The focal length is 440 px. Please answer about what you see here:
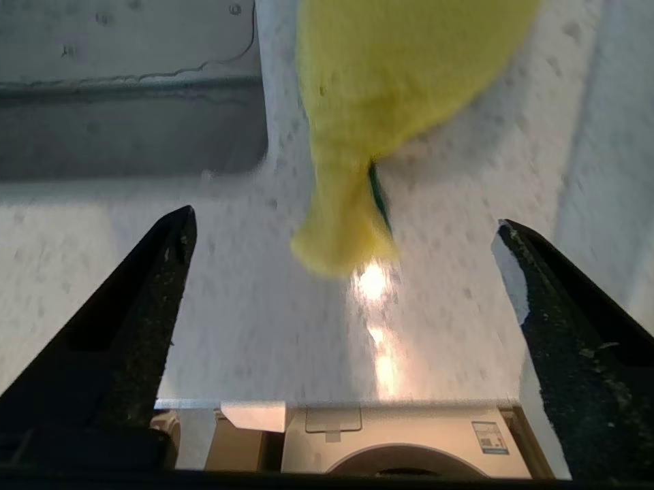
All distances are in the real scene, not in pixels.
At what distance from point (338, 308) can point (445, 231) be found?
0.054 metres

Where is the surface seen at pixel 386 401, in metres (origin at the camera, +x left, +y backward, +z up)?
(-0.028, -0.207, -0.074)

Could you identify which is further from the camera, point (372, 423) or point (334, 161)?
point (372, 423)

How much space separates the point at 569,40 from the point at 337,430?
0.596 feet

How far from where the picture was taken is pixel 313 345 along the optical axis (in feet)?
0.630

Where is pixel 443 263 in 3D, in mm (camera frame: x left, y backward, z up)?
(-47, -178, -7)

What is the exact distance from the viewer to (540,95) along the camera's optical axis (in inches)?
6.04

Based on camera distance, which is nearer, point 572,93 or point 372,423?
point 572,93

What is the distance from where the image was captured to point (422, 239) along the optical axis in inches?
6.86

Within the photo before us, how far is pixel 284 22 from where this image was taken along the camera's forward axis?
143 millimetres

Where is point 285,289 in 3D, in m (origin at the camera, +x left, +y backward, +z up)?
(0.017, -0.181, -0.019)

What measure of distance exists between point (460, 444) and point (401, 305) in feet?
0.251

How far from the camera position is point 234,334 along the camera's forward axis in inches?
7.44

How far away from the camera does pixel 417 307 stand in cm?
18.6

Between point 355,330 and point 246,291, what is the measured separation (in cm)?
5.0

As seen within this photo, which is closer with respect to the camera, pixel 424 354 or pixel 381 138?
pixel 381 138

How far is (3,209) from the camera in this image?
6.61 inches

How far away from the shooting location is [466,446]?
0.668ft

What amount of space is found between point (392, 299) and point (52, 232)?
0.468 ft

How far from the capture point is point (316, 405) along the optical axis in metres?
0.206

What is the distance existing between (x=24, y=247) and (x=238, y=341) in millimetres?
97
